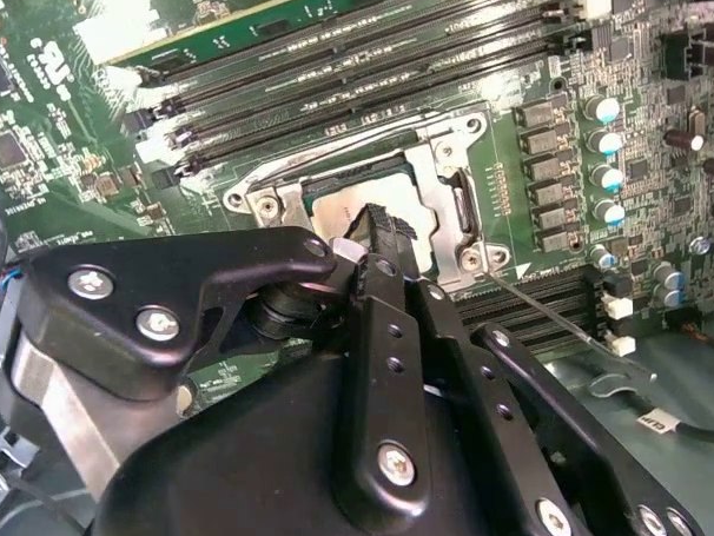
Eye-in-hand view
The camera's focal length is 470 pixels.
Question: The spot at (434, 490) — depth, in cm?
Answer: approximately 7.0 cm

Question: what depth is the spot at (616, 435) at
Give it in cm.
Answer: approximately 18.5 cm

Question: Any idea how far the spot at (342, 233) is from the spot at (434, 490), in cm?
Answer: approximately 12.0 cm

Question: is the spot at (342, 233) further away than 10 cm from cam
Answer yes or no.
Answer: yes

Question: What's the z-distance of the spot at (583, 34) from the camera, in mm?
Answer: approximately 144 mm

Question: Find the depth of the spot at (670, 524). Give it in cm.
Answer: approximately 8.2 cm

